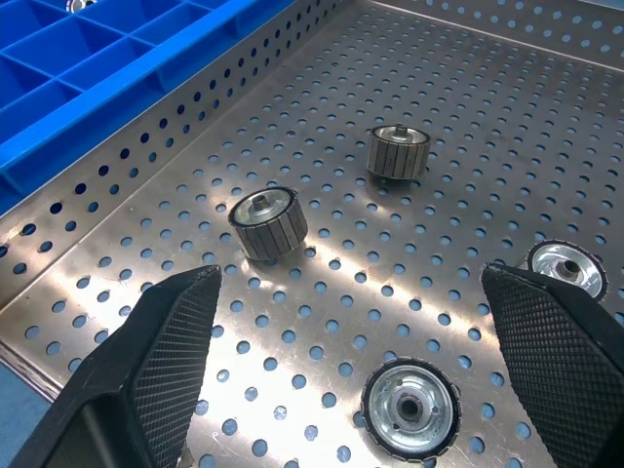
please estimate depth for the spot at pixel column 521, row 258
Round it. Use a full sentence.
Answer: Measured from the camera, the spot at pixel column 521, row 258 is 25 cm away.
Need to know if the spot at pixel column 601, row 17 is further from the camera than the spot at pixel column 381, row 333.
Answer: Yes.
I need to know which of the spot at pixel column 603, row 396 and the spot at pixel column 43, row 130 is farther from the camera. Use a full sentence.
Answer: Checking the spot at pixel column 603, row 396 against the spot at pixel column 43, row 130, the farther from the camera turns out to be the spot at pixel column 43, row 130.
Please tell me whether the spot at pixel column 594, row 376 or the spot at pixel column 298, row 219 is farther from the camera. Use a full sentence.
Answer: Of the spot at pixel column 594, row 376 and the spot at pixel column 298, row 219, the more distant from the viewpoint is the spot at pixel column 298, row 219.
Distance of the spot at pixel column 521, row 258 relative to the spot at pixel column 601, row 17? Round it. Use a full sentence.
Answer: The real-world distance between the spot at pixel column 601, row 17 and the spot at pixel column 521, row 258 is approximately 30 cm.
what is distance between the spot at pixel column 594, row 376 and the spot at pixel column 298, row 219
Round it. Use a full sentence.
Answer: The spot at pixel column 594, row 376 and the spot at pixel column 298, row 219 are 19 cm apart.
